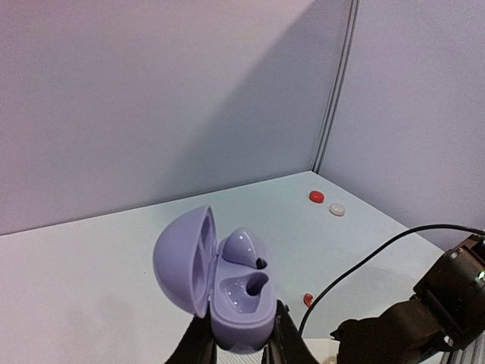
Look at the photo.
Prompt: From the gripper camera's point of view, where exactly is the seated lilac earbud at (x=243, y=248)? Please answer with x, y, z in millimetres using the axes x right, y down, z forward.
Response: (1, 25, 89)

